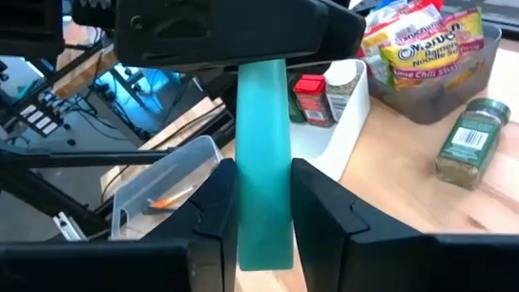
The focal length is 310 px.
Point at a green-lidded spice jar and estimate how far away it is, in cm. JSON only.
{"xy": [473, 138], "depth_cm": 35.0}
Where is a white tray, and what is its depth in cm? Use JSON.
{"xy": [310, 149], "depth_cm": 50.0}
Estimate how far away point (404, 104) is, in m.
0.448
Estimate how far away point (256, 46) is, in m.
0.090
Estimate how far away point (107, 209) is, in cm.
60.9
